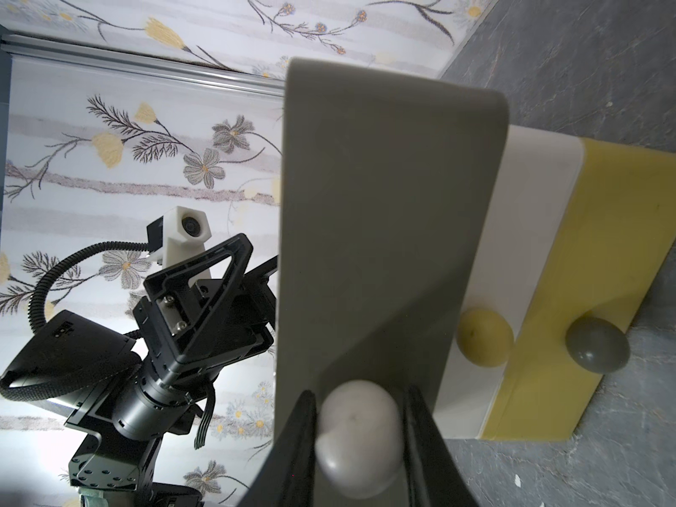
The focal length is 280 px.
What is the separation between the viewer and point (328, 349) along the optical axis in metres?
0.094

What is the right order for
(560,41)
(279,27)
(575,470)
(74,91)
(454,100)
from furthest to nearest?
(74,91) > (279,27) > (560,41) > (575,470) > (454,100)

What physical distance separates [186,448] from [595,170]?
3.189ft

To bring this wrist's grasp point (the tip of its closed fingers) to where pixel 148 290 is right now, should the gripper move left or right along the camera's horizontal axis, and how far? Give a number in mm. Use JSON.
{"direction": "left", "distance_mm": 133}

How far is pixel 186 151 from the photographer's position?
74.7cm

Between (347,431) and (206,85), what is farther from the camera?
(206,85)

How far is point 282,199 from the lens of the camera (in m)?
0.080

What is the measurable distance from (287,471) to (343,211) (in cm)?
6.0

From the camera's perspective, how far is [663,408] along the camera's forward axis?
0.151 metres

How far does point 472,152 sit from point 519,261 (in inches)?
3.84

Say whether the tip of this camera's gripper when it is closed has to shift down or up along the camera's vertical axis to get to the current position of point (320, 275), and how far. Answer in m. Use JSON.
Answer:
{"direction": "up", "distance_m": 0.042}

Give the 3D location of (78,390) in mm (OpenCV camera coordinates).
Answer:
(-205, 101, 242)

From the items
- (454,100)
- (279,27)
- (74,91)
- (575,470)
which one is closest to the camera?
(454,100)

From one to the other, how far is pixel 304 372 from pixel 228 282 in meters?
0.115

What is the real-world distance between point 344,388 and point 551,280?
0.136m

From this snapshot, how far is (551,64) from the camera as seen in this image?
248mm

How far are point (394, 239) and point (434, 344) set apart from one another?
0.039 m

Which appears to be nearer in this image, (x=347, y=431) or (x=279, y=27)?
(x=347, y=431)

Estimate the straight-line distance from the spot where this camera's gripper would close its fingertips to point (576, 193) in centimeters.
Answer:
14.4

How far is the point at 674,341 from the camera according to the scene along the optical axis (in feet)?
0.483

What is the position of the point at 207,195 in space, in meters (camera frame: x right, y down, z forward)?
(-0.336, -0.140, 0.756)

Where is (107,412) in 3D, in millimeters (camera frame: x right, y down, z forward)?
(-196, 126, 259)

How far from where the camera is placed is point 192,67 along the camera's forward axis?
2.319ft

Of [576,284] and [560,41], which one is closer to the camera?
[576,284]

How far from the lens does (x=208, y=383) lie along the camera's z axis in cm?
25.8

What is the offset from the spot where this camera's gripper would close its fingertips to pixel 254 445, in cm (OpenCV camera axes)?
(-22.6, 43.0, 69.6)

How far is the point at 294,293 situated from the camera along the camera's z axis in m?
0.088
